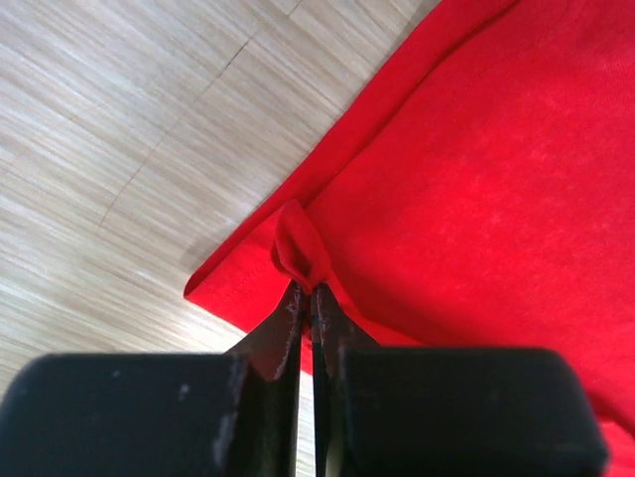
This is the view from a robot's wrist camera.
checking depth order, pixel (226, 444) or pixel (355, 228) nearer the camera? pixel (226, 444)
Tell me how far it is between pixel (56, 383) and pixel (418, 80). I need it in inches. 5.4
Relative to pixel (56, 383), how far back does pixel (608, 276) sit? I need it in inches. 6.1
